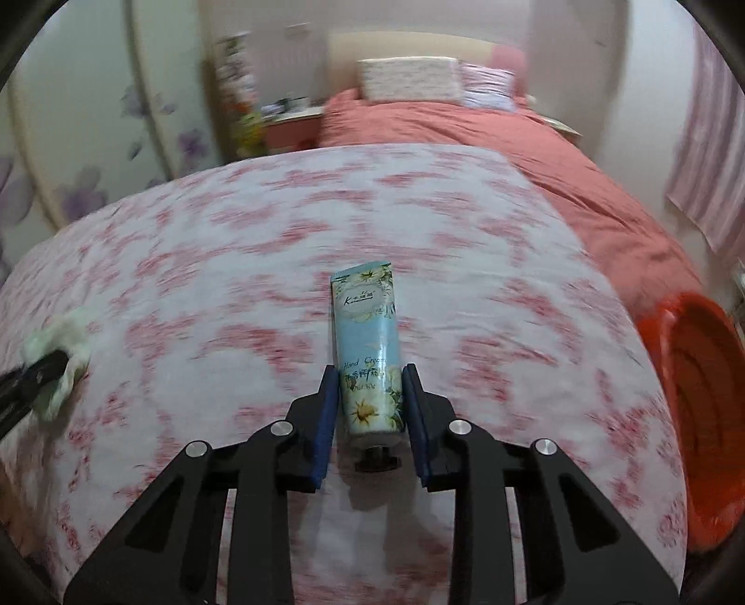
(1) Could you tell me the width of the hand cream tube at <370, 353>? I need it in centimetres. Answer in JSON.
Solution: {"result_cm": 2.6}
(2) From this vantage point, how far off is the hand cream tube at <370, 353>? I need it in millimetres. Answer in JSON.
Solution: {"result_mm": 117}
